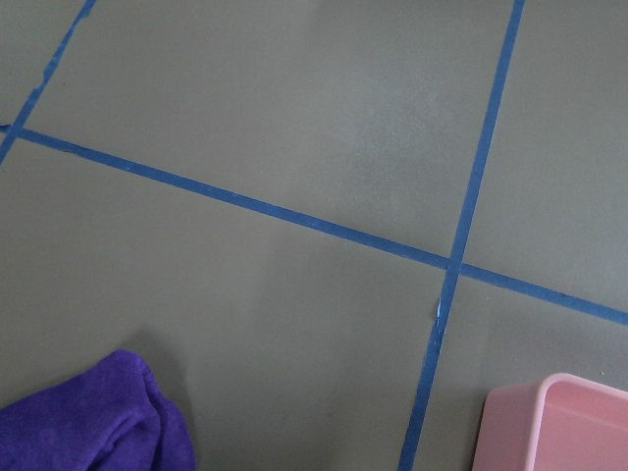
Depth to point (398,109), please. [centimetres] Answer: 41 cm.
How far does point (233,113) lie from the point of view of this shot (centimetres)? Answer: 41 cm.
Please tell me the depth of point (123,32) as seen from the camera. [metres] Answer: 0.44 m.
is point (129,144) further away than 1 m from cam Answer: No.
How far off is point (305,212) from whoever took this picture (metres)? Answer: 0.38 m.
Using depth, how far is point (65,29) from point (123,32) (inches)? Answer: 2 in.
